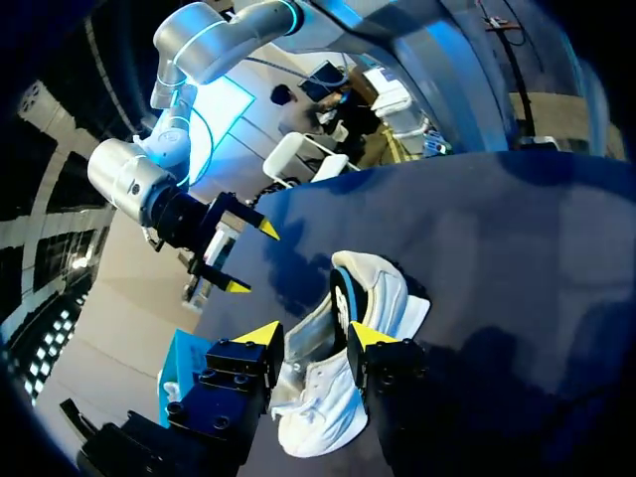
From the lens, the point at (337, 193) is about 505 millimeters away.
The shoe at (384, 299) has a depth from the camera of 184 millimeters.
Judging by eye, the point at (266, 292) is 511 millimeters from the camera.
In camera coordinates, the point at (238, 77) has a depth of 1669 millimeters.
Measured point to point, the point at (238, 77) and the shoe at (384, 299) are 2578 millimeters apart.
Comparing how far the point at (289, 83) and the point at (466, 297) are from the camera, the nearer is the point at (466, 297).
